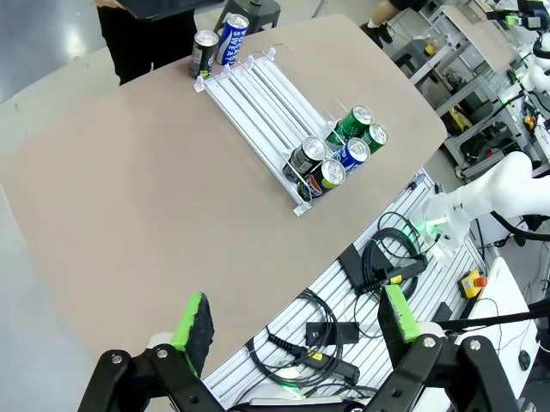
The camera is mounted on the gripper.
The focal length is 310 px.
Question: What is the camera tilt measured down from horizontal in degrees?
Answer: 63°

